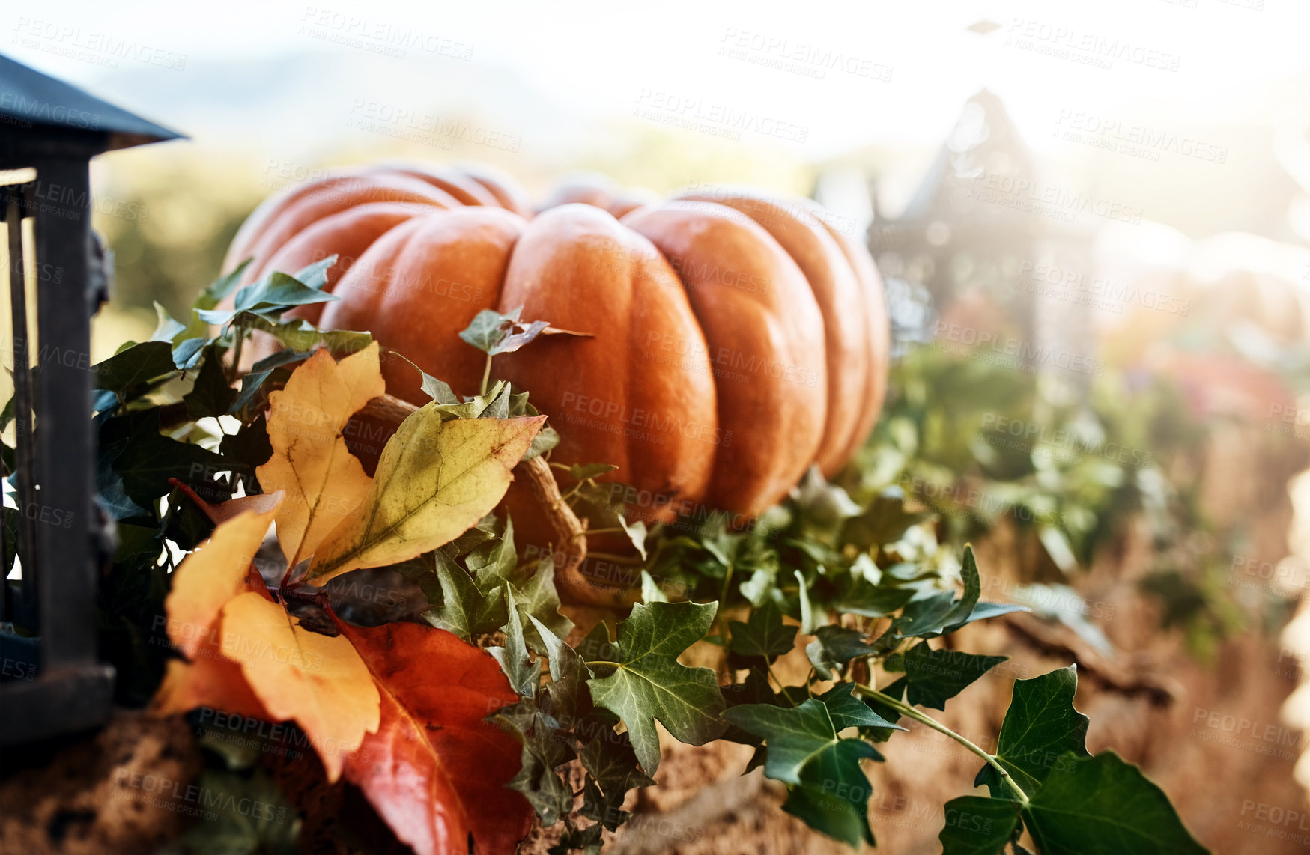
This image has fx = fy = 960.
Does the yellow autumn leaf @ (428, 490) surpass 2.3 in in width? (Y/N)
N

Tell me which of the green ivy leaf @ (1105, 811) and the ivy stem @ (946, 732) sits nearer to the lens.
the green ivy leaf

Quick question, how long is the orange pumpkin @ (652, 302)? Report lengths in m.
0.295 m

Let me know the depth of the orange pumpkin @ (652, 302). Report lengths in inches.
16.2 in

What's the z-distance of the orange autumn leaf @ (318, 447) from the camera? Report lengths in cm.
31.2 cm

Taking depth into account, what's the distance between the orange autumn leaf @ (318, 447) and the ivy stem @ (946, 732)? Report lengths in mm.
236 mm

